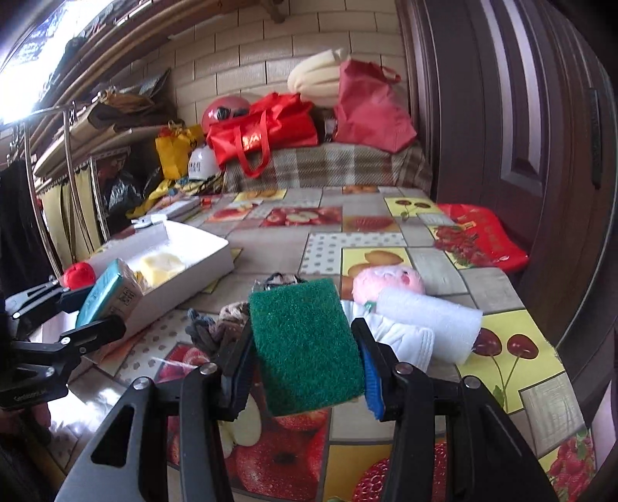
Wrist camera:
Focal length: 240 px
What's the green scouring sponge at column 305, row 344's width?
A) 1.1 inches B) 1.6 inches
B
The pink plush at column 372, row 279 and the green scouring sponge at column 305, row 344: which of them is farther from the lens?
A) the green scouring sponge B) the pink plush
B
